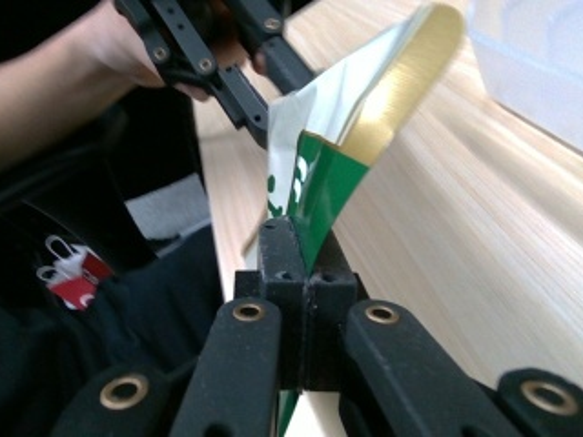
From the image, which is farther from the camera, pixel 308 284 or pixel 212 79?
pixel 212 79

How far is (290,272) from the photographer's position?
83 millimetres

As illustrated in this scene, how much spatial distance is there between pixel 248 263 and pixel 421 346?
0.623 feet

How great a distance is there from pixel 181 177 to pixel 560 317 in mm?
1209

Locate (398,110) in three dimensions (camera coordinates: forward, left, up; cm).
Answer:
(6.7, -1.7, 1.8)

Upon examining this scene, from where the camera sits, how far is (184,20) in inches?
7.02

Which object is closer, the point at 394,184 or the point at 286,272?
the point at 286,272

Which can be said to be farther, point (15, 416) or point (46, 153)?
point (46, 153)

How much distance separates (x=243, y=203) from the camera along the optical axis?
29.0cm

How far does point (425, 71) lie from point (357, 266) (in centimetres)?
15.7

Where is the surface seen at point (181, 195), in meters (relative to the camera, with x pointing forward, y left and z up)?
(1.343, 0.383, 0.079)

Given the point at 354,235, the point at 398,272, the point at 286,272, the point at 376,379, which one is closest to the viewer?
the point at 376,379

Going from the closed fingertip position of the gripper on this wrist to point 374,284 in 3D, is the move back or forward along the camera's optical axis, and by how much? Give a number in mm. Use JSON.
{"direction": "forward", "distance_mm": 89}

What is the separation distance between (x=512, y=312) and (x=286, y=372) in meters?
0.12

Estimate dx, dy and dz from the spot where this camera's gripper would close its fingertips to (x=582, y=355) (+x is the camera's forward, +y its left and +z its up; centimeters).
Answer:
(3.6, -10.4, -4.2)

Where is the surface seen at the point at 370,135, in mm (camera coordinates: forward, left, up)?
(69, -13, 14)

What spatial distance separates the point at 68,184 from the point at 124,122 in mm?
89

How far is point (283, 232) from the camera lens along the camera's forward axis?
0.350 feet

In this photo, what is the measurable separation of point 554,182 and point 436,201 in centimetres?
5.1

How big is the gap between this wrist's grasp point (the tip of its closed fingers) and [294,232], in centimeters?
1.0

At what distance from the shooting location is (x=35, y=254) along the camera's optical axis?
1158 millimetres

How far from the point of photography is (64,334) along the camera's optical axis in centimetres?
31.4

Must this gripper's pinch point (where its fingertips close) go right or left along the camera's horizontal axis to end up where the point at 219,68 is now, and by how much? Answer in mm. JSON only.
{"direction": "left", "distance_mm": 30}

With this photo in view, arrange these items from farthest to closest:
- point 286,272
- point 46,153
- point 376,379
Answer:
point 46,153 → point 286,272 → point 376,379

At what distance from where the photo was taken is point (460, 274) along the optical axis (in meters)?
0.19

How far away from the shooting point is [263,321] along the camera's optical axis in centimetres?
6.9

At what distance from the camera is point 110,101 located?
1.160 ft
